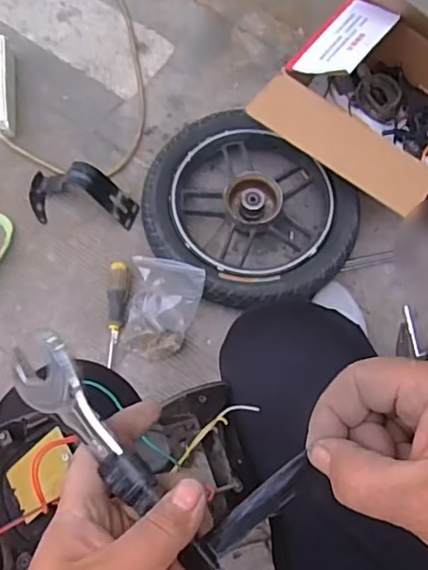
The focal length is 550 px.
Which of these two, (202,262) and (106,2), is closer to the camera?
(202,262)

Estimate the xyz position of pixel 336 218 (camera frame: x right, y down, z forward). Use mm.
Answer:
(207, -109, 935)

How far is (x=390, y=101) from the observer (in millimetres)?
1045

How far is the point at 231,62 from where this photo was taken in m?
1.158

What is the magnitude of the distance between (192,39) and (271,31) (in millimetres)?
158

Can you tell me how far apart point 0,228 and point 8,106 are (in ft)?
0.730

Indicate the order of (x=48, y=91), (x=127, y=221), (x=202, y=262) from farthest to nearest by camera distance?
(x=48, y=91) > (x=127, y=221) > (x=202, y=262)

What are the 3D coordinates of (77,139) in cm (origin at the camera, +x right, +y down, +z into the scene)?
(-24.6, -26.1, 108.8)

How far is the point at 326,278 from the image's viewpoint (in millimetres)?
903

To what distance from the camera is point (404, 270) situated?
976 millimetres

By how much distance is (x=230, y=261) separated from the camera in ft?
3.094

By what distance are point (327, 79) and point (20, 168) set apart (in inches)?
23.11

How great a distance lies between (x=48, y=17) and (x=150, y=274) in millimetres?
586

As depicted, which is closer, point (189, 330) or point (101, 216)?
point (189, 330)

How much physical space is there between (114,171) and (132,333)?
1.025 ft

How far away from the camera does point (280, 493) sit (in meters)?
0.243

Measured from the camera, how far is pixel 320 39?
995 mm

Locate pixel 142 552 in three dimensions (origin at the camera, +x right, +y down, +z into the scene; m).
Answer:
(-0.030, 0.111, 0.221)

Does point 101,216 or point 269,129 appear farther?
point 101,216

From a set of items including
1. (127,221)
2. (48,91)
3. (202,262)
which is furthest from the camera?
(48,91)

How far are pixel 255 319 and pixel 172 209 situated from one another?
51.3 cm

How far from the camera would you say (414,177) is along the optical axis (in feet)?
2.928

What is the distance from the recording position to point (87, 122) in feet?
3.624
